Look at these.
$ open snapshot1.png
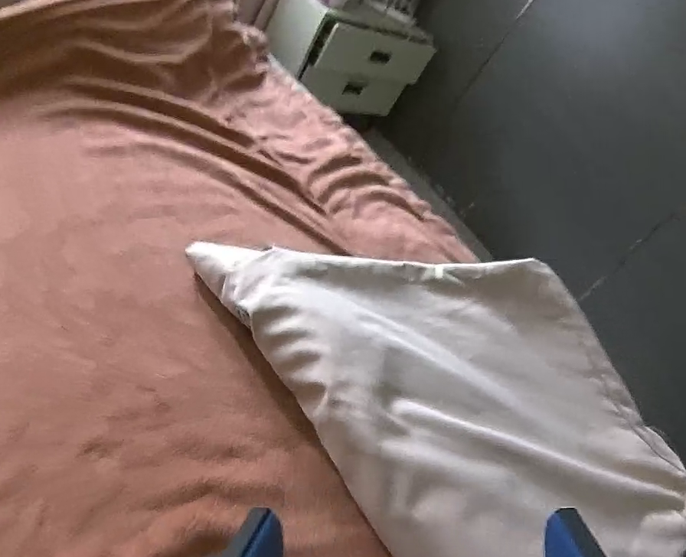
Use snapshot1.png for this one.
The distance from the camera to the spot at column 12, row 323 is 10.8 in.
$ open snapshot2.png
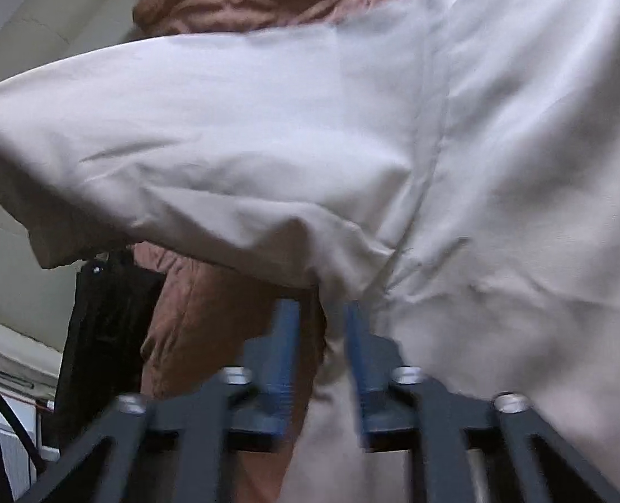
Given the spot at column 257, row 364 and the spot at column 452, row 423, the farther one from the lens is the spot at column 257, row 364.
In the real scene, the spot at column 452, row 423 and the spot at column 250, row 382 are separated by 1.8 in, point to point.
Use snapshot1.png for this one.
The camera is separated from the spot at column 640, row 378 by 43.2 in.
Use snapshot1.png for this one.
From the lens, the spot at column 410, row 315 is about 14.6 in away.
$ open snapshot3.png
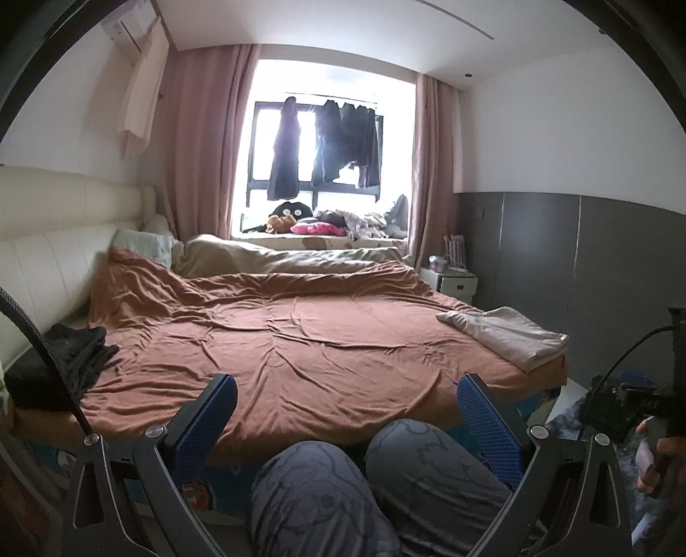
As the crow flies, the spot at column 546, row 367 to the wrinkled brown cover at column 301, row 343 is 29.7 in.
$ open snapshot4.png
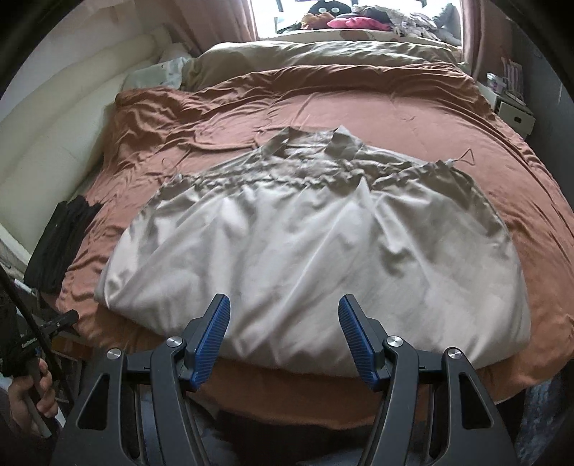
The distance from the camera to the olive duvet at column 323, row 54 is 27.1 in.
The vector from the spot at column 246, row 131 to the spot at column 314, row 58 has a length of 21.8 in.
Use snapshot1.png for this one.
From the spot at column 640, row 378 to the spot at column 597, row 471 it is 39.3 in.
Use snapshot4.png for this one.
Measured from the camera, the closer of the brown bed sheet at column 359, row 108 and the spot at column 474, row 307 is the spot at column 474, row 307.
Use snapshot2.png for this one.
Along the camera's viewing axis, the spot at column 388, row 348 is 3.6 in out.
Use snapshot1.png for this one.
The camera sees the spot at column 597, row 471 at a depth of 12.4 in.
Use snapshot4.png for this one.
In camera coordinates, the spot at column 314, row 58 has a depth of 27.5 in.
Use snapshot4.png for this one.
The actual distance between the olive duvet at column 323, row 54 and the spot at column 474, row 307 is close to 39.8 in.
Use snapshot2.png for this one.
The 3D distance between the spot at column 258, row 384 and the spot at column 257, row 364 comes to 0.3 in.
